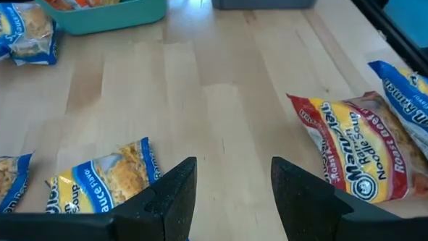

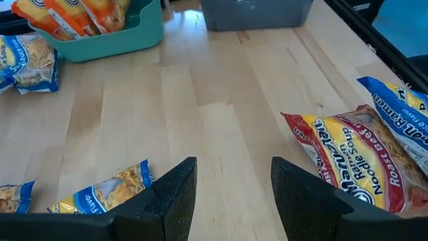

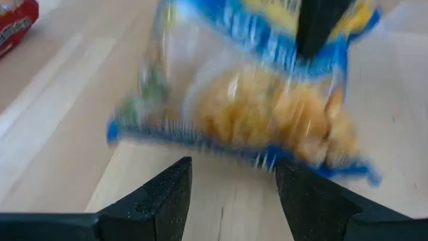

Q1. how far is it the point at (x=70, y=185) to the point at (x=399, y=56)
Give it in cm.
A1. 26.3 centimeters

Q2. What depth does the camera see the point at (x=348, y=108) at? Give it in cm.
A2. 16.6 centimeters

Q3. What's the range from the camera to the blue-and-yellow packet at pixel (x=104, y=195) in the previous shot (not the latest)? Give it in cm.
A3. 23.4 centimeters

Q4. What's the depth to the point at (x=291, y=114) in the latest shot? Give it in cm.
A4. 11.3 centimeters

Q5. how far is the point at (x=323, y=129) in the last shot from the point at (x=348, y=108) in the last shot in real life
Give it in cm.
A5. 6.6 centimeters

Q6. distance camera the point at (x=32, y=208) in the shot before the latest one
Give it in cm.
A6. 26.5 centimeters

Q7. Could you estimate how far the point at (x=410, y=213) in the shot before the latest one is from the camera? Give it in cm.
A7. 22.3 centimeters

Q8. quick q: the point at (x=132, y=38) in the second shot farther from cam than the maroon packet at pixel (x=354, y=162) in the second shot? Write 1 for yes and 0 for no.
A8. 1

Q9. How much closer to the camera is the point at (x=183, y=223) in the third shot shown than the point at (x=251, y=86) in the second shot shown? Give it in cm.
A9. 25.7 centimeters

